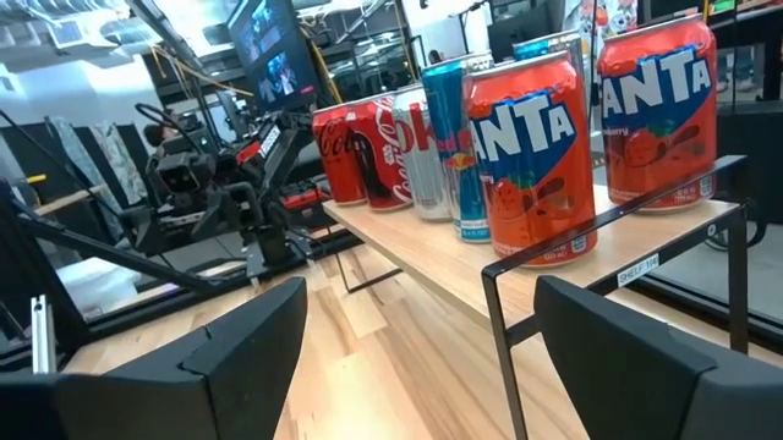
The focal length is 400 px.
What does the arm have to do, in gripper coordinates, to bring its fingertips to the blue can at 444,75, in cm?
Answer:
2.8 cm to the right / 5.5 cm up / 19.5 cm forward
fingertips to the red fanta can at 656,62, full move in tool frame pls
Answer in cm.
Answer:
15.2 cm to the right / 6.2 cm up / 16.2 cm forward
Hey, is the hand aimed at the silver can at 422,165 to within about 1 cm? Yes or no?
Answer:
no
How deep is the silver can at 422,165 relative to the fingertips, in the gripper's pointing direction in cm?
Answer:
25.2 cm
